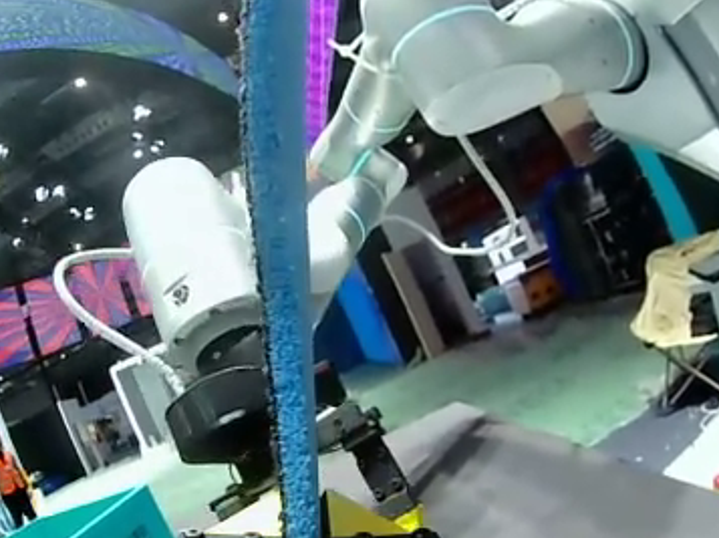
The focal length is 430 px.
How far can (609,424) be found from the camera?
1.850 meters

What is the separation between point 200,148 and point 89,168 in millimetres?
1739

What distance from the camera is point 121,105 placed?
4.662 metres

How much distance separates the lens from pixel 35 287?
551.2cm

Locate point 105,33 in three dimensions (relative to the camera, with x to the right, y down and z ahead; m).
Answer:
(-2.347, -2.425, 3.151)

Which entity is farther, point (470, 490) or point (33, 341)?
point (33, 341)

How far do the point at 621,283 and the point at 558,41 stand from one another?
4.968 meters

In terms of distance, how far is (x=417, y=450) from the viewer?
2.262 ft

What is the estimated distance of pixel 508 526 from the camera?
34.4cm

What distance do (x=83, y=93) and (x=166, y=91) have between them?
1122 millimetres

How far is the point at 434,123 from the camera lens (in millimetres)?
390

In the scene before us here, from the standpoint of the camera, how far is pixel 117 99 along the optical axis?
453.8cm

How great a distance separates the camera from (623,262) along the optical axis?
432.7 centimetres

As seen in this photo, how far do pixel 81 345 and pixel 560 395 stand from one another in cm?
666.3

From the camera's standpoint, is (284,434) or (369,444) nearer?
(284,434)

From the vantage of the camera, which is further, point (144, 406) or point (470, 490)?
point (144, 406)

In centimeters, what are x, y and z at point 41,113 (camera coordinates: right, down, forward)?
(-382.4, -213.3, 396.3)

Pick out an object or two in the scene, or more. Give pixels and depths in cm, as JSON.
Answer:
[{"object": "insole", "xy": [284, 258], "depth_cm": 6.1}]
